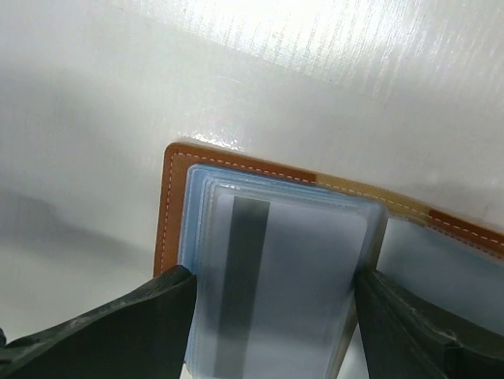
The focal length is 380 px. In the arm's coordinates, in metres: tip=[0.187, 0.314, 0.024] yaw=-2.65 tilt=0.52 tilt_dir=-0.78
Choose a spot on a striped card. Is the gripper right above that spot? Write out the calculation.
Striped card: at (240, 290)
Going straight down, the gripper lands at: (280, 283)
Error right in the image ≈ -0.016 m
Error up in the image ≈ -0.004 m
Image right, in the arm's axes = (cos(yaw), sin(yaw)) = (cos(-2.65), sin(-2.65)) = (-0.882, -0.472)
Image up, in the arm's axes = (-sin(yaw), cos(yaw)) = (0.472, -0.882)
Move = error right * image right + error up * image up = -0.016 * (-0.882, -0.472) + (-0.004) * (0.472, -0.882) = (0.012, 0.011) m
Target = tip + move = (0.187, 0.314) + (0.012, 0.011) = (0.199, 0.325) m
Distance to move = sqrt(0.012^2 + 0.011^2) = 0.016 m
Lined up (within 0.02 m)? 0.016 < 0.02, so yes
